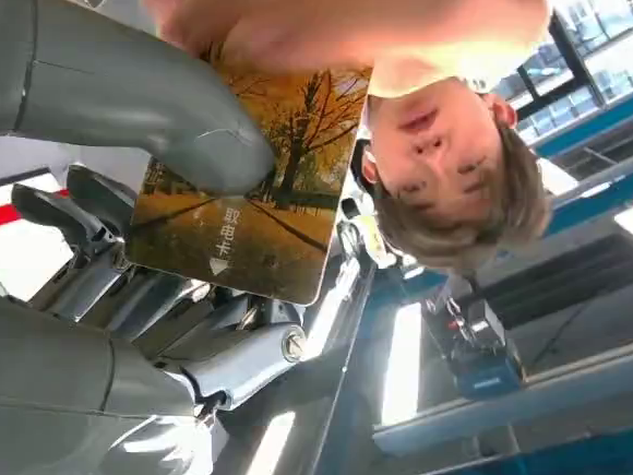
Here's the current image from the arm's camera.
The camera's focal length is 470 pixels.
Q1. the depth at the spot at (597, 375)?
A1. 223cm.

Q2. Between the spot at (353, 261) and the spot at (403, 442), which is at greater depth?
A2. The spot at (353, 261).

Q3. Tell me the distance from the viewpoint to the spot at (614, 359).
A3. 222cm.

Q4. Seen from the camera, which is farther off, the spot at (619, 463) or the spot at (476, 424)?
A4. The spot at (476, 424).

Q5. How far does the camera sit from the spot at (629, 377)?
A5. 220cm.

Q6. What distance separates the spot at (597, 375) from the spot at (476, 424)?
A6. 58cm.

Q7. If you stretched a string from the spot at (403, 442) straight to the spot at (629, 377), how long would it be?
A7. 107cm.

